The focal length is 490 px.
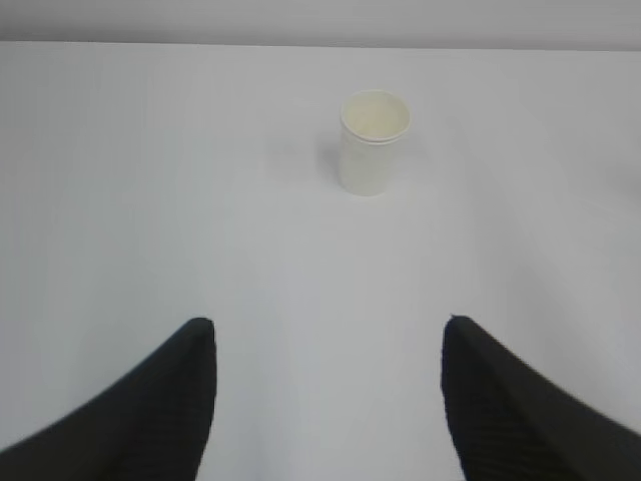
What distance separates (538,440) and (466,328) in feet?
0.118

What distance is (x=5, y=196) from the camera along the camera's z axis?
1.544ft

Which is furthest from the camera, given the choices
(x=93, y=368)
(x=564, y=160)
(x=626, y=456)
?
(x=564, y=160)

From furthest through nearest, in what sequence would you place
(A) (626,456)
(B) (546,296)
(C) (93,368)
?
(B) (546,296)
(C) (93,368)
(A) (626,456)

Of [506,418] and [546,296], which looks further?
[546,296]

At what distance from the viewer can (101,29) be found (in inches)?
26.59

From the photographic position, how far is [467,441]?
0.333 ft

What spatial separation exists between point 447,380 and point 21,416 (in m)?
0.347

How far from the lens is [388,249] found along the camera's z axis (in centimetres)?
47.2

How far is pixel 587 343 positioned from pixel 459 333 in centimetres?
37.9

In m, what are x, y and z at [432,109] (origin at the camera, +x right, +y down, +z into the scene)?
(0.140, -0.143, 0.619)

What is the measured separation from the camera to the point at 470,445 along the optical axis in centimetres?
10.0

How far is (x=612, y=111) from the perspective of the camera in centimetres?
64.9

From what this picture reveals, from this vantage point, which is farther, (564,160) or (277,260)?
(564,160)

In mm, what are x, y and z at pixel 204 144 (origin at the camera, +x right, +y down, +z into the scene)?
(-127, -87, 542)

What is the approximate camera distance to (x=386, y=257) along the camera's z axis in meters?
0.465

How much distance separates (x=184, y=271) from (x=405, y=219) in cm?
21.9

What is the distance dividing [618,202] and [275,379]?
1.367 feet

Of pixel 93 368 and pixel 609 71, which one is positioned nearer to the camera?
pixel 93 368

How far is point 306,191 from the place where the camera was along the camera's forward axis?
0.511 metres

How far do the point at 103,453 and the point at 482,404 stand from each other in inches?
2.61

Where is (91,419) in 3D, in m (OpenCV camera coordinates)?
(-0.035, 0.029, 0.075)

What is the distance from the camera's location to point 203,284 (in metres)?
0.429
